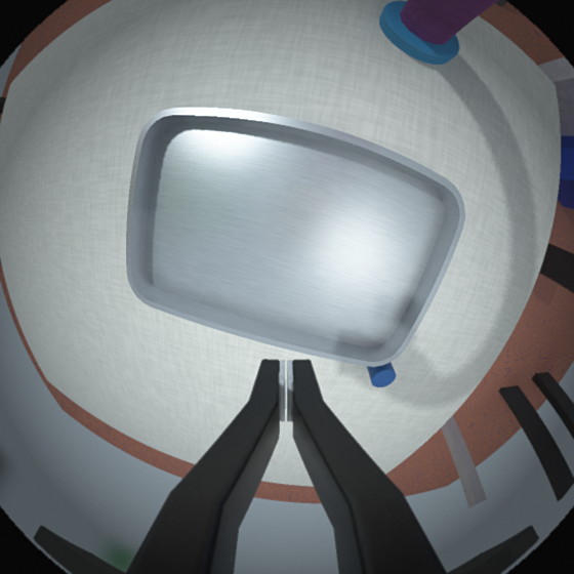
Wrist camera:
(1) The tray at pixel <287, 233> relative to the end effector axis, up/down, as seen from the wrist camera?
1) up by 61 millimeters
2) down by 61 millimeters
Solution: 1)
(2) gap between jaw tips and the cylinder?
1) 177 millimeters
2) 364 millimeters
Solution: 1)
(3) Can you tell me the distance from the gripper's fingers to point <326, 265>?
1) 210 millimeters
2) 137 millimeters
Solution: 2)
(4) you're the gripper. is point <390, 153> less than 70 millimeters from your fingertips?
1) No
2) Yes
Solution: 1)
